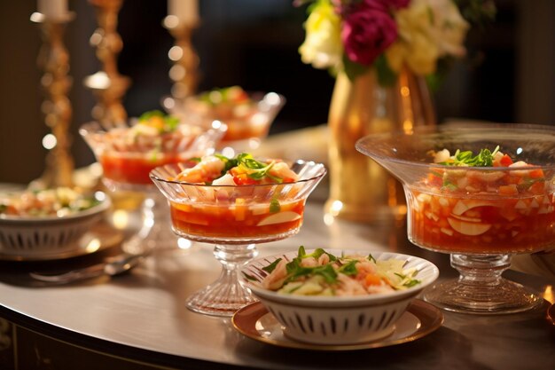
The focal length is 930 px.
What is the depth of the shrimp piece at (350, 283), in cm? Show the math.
Edges: (336, 292), (367, 292)
Real size ≈ 5.0 cm
Size in pixels = 367 - 336 = 31 px
Depth = focal length · real size / size in pixels = 930 · 5.0 / 31 = 150.0 cm
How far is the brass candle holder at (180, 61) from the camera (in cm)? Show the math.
Edges: (175, 14), (184, 98)
Real size ≈ 32.4 cm
Size in pixels = √((184 - 175)² + (98 - 14)²) = 84 px
Depth = focal length · real size / size in pixels = 930 · 32.4 / 84 = 358.7 cm
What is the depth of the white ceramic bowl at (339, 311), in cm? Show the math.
Edges: (238, 273), (439, 273)
Real size ≈ 32.4 cm
Size in pixels = 439 - 238 = 201 px
Depth = focal length · real size / size in pixels = 930 · 32.4 / 201 = 149.9 cm
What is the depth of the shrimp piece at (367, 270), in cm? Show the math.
Edges: (356, 265), (376, 278)
Real size ≈ 4.1 cm
Size in pixels = √((376 - 356)² + (278 - 265)²) = 24 px
Depth = focal length · real size / size in pixels = 930 · 4.1 / 24 = 158.9 cm
